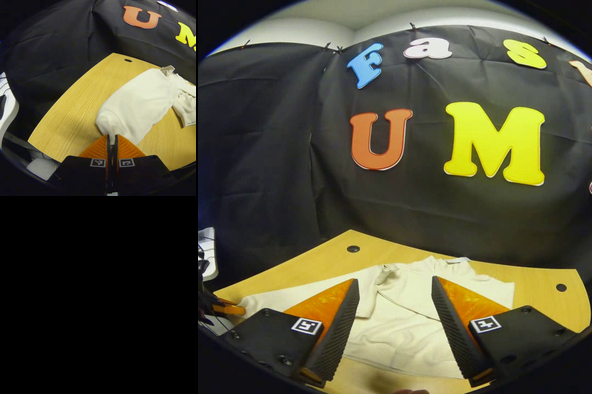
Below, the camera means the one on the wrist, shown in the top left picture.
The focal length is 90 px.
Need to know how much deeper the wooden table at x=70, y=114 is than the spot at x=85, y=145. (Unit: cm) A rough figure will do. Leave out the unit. 5
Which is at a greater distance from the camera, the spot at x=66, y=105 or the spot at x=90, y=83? spot at x=90, y=83
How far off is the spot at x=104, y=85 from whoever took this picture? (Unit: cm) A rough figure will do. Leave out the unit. 25
